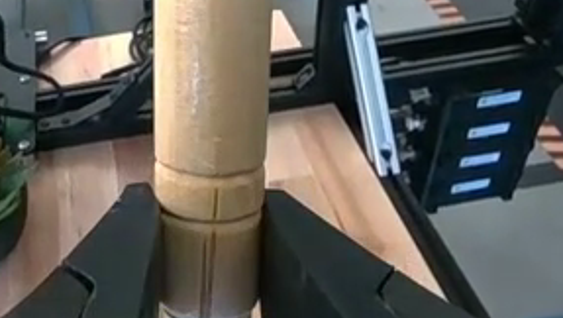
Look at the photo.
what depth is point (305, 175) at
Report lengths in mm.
I'd estimate 598 mm.
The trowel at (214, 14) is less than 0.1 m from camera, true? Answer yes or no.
Yes.
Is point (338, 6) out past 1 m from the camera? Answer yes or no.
No.
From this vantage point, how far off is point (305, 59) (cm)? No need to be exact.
Somewhere near 68 cm.
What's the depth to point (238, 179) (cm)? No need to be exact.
The camera is 9 cm from point (238, 179).
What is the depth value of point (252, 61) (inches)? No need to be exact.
Its depth is about 3 in.
